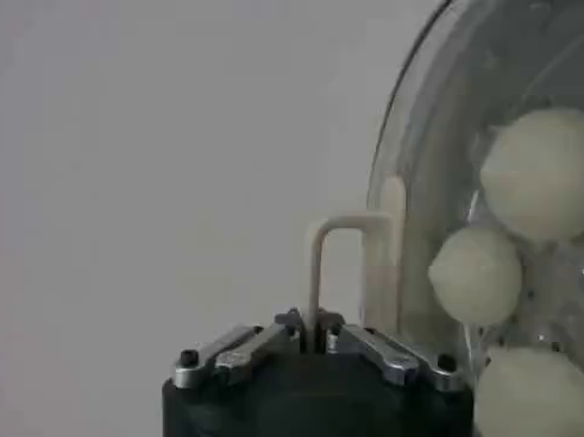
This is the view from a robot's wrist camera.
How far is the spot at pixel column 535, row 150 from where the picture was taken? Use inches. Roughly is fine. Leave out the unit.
8
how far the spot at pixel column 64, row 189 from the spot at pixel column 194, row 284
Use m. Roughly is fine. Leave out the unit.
0.20
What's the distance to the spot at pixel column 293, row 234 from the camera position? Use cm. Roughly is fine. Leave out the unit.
50
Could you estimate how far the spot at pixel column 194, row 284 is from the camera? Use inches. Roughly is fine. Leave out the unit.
19
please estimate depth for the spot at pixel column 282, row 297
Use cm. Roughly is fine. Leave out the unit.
50
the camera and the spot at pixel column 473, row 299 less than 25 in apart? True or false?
true
